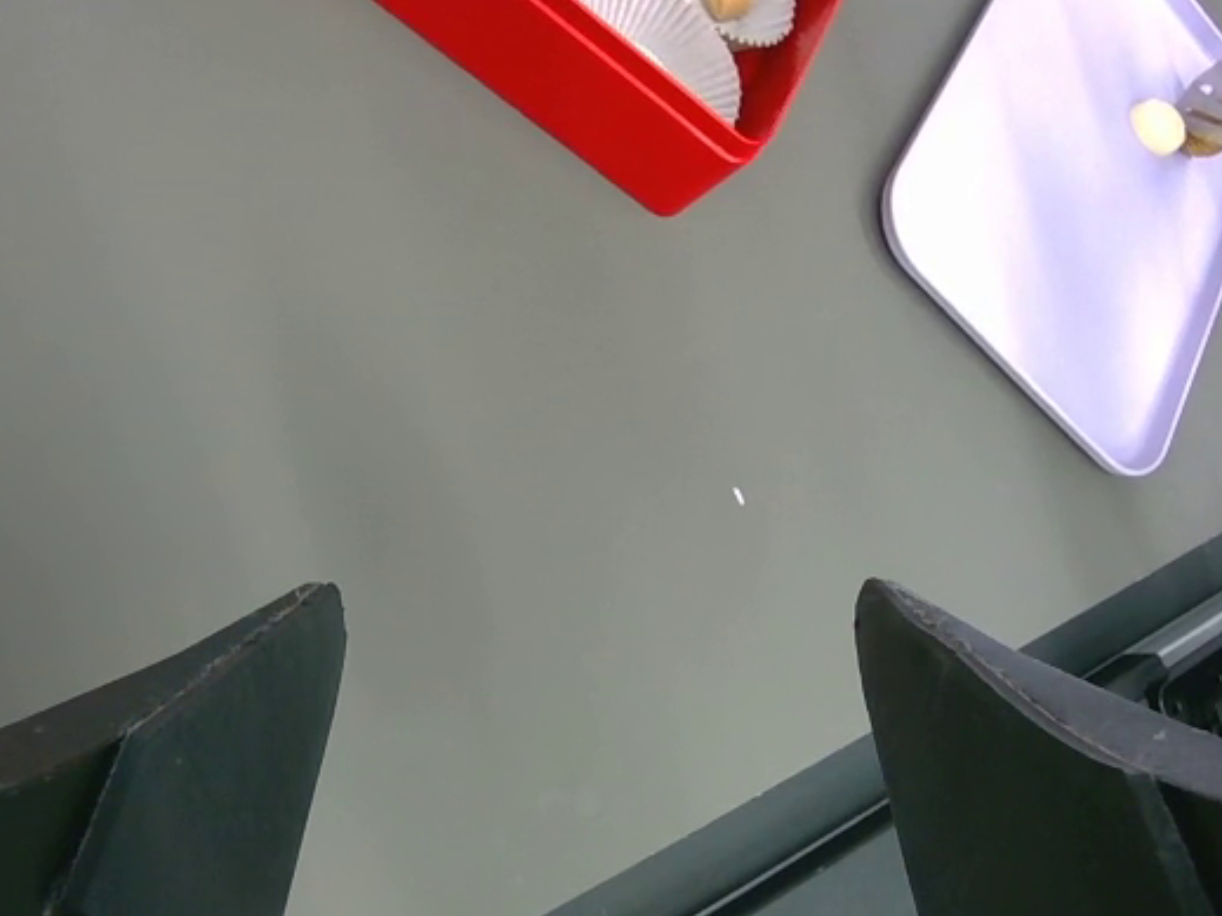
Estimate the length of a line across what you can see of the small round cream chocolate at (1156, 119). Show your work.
True span: about 3.3 cm
Opposite edges: (1147, 101), (1172, 152)
Apparent span = sqrt((1172 - 1147)^2 + (152 - 101)^2) = 57 px
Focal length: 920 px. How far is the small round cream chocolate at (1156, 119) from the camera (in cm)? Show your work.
Distance = focal length * true span / apparent span = 920 * 3.3 / 57 = 53.3 cm
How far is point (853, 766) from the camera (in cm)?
40.2
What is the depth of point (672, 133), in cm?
33.6
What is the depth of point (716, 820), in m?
0.37
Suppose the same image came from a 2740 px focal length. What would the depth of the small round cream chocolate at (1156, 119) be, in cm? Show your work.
Distance = focal length * true span / apparent span = 2740 * 3.3 / 57 = 158.6 cm
